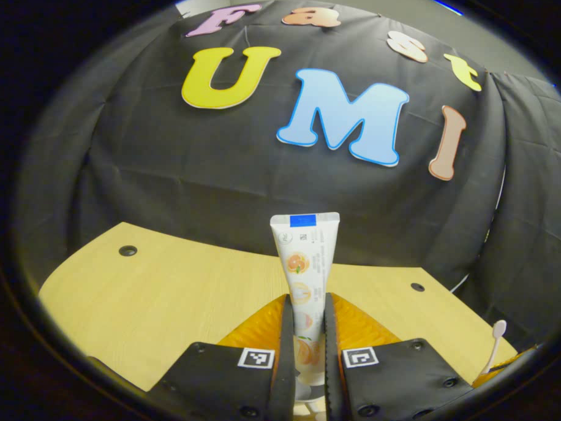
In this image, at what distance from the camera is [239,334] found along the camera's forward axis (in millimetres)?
86

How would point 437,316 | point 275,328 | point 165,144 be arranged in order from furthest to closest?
1. point 165,144
2. point 437,316
3. point 275,328

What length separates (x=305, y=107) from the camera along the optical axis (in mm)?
502

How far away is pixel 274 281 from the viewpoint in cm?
45.1

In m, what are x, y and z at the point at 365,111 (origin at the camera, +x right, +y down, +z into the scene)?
(0.243, -0.342, 0.482)

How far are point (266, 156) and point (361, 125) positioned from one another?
31.2 centimetres

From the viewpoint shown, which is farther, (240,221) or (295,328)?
(240,221)

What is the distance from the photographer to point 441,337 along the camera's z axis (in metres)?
0.278

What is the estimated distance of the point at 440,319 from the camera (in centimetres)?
35.2

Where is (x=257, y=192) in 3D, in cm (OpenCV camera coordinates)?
(-7.2, -6.2, 60.1)

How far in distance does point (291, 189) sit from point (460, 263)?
0.758 meters

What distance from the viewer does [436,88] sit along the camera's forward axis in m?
0.402

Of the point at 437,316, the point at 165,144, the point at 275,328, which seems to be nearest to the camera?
the point at 275,328

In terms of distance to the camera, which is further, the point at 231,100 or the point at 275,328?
the point at 231,100

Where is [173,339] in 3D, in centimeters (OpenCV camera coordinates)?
(-19.0, 23.6, 22.1)

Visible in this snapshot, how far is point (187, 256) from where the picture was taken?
0.472m

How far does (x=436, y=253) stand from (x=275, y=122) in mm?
769

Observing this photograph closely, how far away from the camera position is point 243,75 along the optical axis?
1.492ft

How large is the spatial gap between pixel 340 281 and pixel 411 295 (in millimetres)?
261

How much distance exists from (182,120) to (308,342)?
712 mm

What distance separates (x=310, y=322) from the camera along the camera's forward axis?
0.107 metres

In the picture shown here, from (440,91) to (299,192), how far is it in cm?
70.1

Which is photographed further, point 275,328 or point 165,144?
point 165,144
